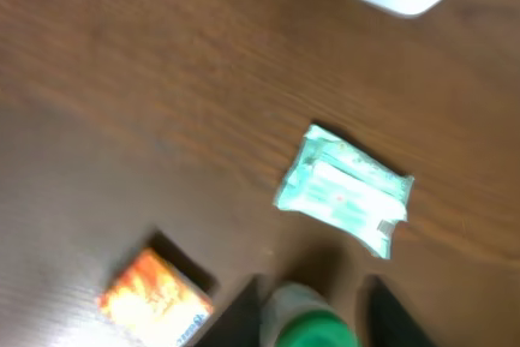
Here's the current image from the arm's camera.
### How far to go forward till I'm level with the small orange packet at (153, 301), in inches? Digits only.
6

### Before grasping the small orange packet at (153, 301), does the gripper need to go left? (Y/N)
Y

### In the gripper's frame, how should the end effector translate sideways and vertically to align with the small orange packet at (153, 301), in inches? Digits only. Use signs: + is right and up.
(-5, -6)

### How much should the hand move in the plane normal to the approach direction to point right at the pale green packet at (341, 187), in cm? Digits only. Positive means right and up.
(3, -11)

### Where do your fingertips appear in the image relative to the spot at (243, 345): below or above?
above

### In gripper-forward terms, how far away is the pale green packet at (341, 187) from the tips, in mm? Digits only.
244

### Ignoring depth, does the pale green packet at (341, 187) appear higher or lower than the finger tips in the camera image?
higher

